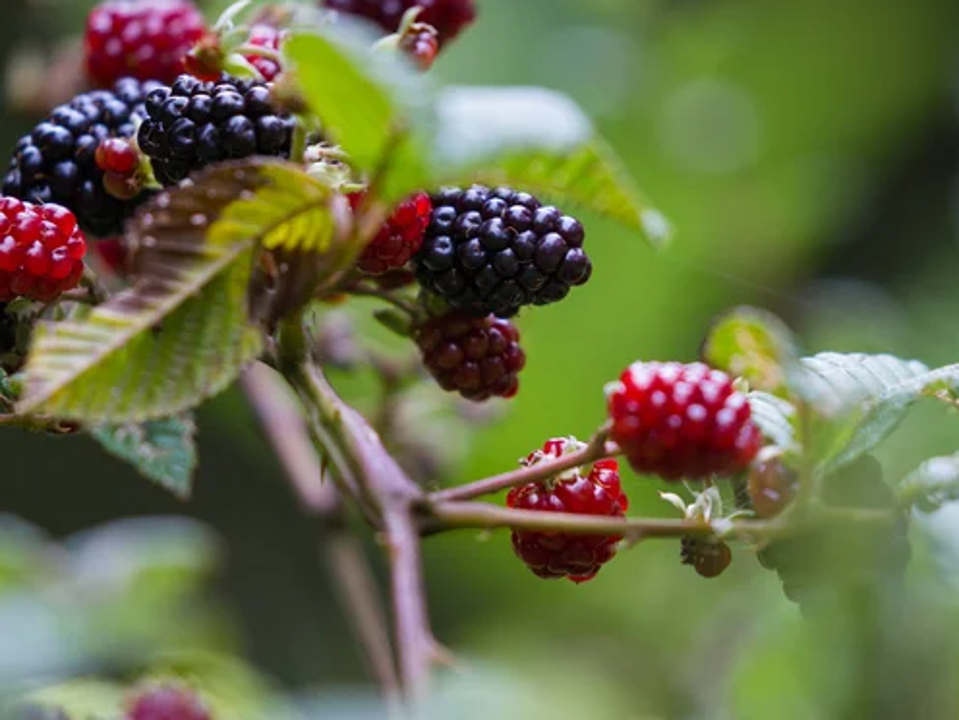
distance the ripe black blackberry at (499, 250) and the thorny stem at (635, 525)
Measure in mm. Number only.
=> 45
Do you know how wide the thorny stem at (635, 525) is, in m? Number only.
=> 0.002
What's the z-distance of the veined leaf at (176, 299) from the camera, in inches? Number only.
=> 9.5
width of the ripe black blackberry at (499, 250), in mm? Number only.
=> 17
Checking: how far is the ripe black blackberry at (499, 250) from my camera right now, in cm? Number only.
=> 26.9
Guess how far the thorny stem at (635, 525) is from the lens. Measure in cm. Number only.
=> 24.3
